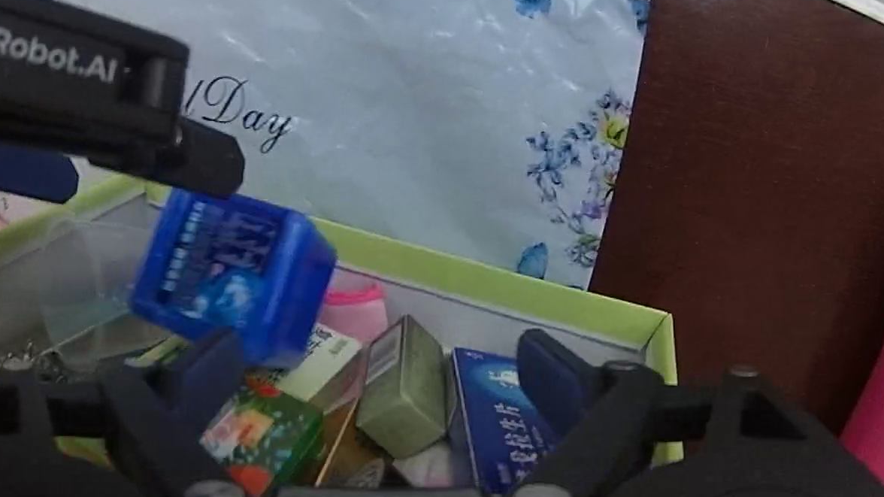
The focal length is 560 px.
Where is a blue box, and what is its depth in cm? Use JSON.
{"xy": [240, 263], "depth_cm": 17.7}
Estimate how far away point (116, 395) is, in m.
0.077
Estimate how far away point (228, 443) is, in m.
0.153
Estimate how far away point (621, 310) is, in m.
0.217
